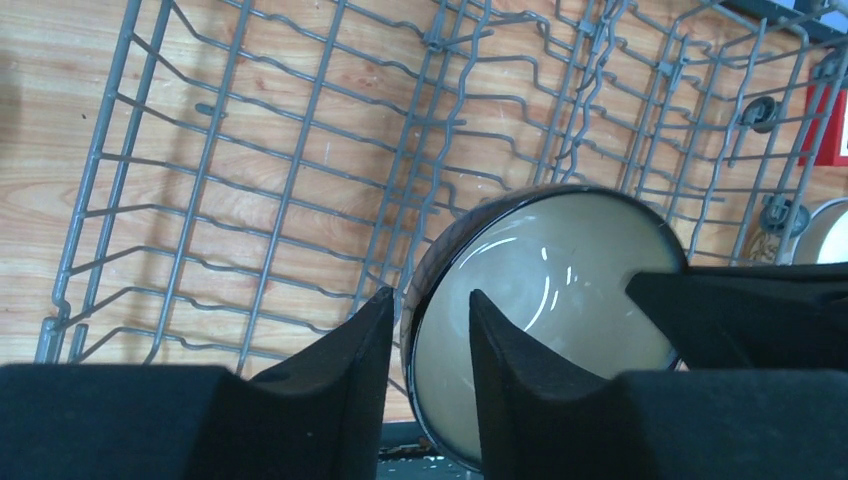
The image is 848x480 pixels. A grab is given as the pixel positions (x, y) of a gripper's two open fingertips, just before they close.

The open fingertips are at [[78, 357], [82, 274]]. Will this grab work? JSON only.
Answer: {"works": false, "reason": "finger_hits_object"}

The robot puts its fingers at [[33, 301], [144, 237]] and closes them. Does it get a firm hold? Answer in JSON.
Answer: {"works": true}

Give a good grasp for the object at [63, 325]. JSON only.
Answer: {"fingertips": [[60, 364], [121, 219]]}

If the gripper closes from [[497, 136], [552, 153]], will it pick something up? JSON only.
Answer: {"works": false, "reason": "off_balance"}

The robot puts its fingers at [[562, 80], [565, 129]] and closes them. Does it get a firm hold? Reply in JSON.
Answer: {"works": false, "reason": "too_narrow"}

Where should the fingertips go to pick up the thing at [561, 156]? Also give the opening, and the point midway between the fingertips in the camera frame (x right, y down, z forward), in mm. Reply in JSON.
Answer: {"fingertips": [[544, 94], [584, 112]], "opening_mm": 40, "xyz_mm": [110, -117, 357]}

